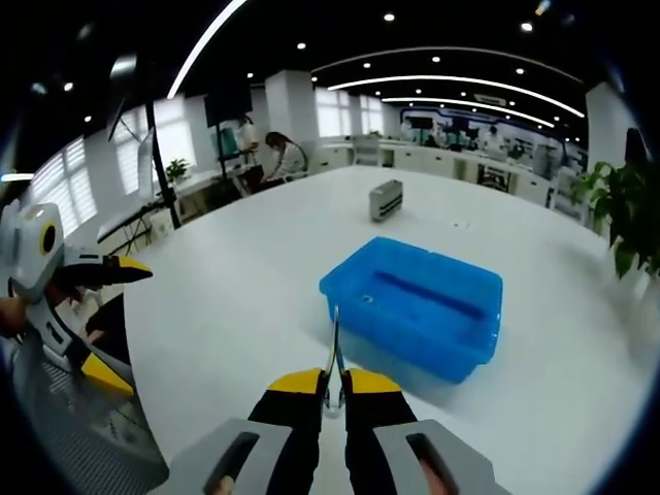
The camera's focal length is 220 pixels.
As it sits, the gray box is 3 in tall.
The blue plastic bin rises 2 in from the work surface.
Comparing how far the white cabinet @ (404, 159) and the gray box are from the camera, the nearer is the gray box.
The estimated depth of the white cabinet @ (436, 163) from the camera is 86 in.
